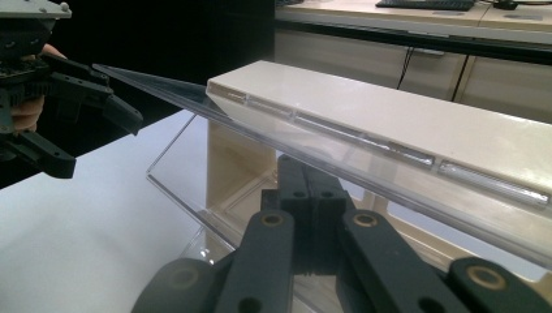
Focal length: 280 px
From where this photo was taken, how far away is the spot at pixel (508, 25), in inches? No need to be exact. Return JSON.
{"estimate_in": 45}
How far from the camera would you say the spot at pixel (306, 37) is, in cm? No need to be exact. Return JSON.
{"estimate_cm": 168}
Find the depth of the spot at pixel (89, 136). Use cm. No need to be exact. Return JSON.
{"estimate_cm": 117}
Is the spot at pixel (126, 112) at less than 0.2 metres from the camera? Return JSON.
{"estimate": false}
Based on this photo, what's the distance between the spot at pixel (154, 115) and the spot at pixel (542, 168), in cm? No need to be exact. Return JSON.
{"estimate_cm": 141}
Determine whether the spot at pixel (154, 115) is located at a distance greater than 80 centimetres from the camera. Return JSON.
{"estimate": true}
